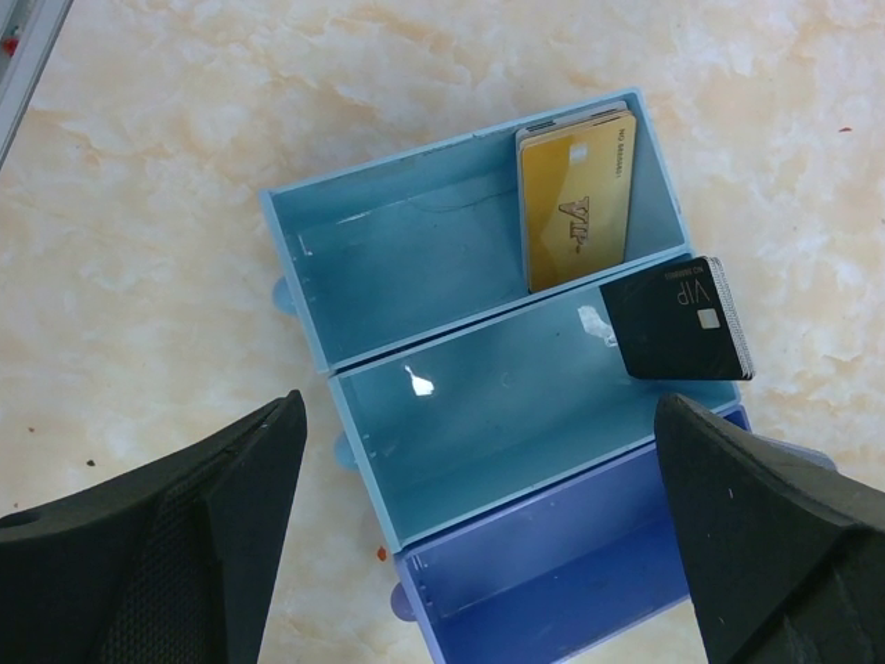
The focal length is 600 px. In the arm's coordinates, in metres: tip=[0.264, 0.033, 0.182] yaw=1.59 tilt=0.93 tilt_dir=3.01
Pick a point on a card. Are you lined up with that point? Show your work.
Card: at (577, 158)
Spot straight below the gripper: (416, 382)
Error right in the picture ≈ 0.063 m
Error up in the picture ≈ 0.101 m
Picture right, in the arm's axes = (cos(yaw), sin(yaw)) = (cos(1.59), sin(1.59)) = (-0.019, 1.000)
Picture up, in the arm's axes = (-sin(yaw), cos(yaw)) = (-1.000, -0.019)
Move = error right × picture right + error up × picture up = 0.063 × (-0.019, 1.000) + 0.101 × (-1.000, -0.019) = (-0.102, 0.061) m
Goal = tip + move = (0.264, 0.033) + (-0.102, 0.061) = (0.162, 0.094) m
Distance to move = √((-0.102)² + 0.061²) = 0.119 m
Lined up (within 0.02 m)? 0.119 ≥ 0.02, so no
